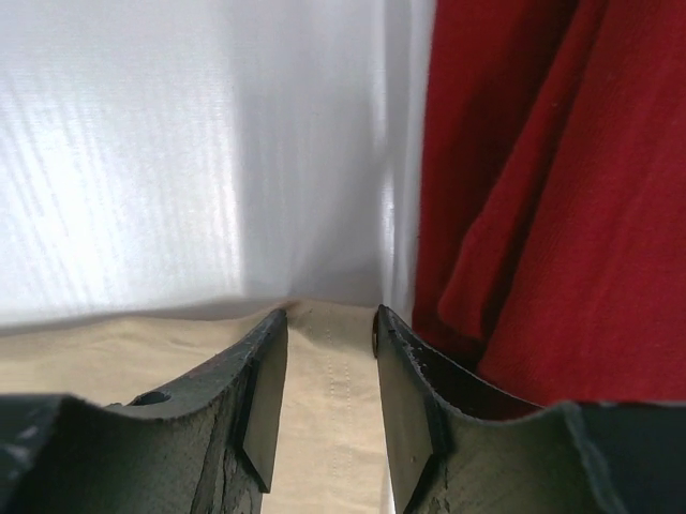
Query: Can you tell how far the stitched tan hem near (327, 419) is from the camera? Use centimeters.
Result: 17.7 centimeters
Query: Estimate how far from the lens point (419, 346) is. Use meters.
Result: 0.106 meters
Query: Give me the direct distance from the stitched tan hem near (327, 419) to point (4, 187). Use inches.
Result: 5.5 inches
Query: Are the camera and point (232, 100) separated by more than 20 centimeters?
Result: no
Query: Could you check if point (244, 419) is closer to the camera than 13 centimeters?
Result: yes
